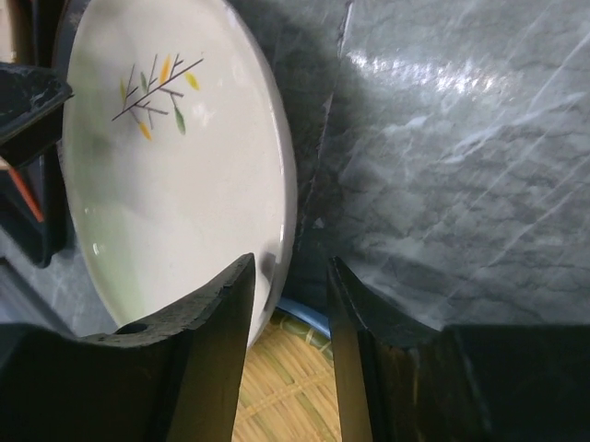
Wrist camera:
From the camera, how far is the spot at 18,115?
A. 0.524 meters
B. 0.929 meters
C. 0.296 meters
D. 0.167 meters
D
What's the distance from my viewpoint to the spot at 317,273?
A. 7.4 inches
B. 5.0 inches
A
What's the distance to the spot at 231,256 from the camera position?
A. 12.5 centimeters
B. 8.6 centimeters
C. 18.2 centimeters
C
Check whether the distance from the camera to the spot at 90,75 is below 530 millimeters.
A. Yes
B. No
A
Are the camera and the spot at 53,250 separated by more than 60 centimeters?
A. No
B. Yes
A
